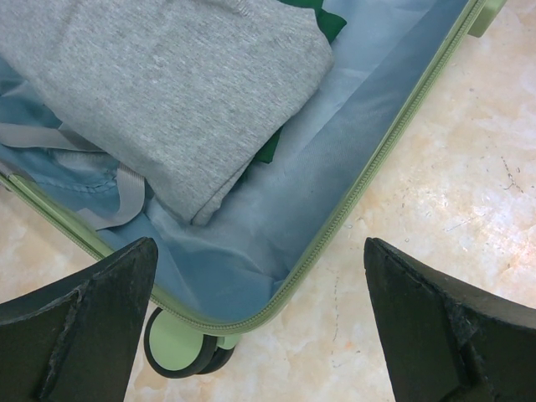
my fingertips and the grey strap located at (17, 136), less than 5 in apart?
No
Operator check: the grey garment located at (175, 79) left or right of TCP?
left
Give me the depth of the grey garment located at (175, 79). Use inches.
9.9
